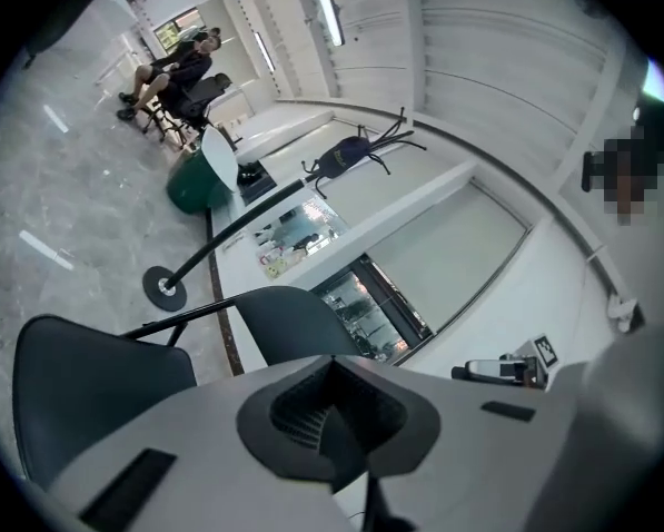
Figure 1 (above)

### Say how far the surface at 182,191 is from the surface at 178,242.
From the surface at 182,191 to the surface at 178,242 it is 0.57m.

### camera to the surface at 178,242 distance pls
The surface at 178,242 lies at roughly 1.03m from the camera.

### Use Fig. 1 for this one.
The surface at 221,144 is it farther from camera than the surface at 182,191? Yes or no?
Yes.

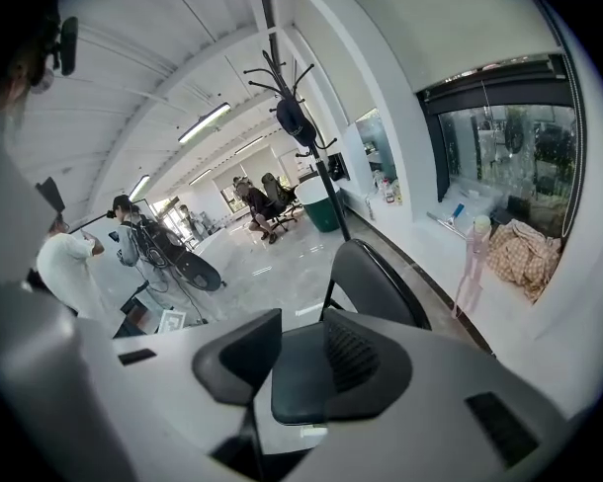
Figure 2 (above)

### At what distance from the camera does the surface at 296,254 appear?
From the viewpoint of this photo, the surface at 296,254 is 2.04m away.

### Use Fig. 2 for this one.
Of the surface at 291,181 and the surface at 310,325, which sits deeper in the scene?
Of the pair the surface at 291,181 and the surface at 310,325, the one farther out is the surface at 291,181.

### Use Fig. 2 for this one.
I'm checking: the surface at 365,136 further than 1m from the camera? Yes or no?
Yes.

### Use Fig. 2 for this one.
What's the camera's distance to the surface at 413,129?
The surface at 413,129 sits 0.57m from the camera.

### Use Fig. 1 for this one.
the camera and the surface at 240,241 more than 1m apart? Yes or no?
Yes.

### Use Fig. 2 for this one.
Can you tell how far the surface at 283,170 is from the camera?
The distance from the camera to the surface at 283,170 is 4.29m.

